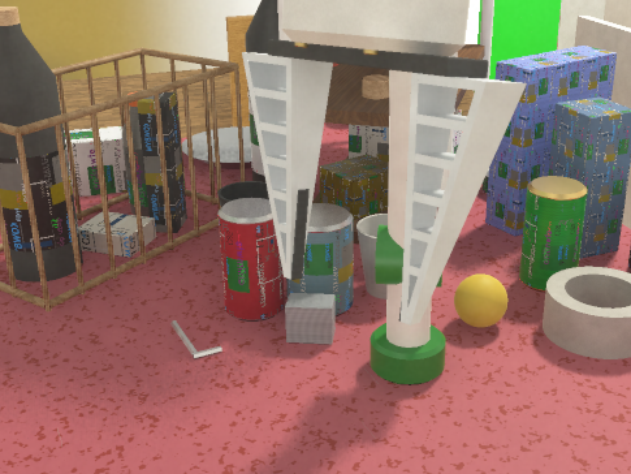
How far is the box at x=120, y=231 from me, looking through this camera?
about 110.6 cm
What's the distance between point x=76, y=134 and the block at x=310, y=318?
about 58.8 cm
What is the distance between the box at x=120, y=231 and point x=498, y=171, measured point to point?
about 49.4 cm
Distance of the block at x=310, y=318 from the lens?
about 88.8 cm
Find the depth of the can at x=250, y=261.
about 91.2 cm
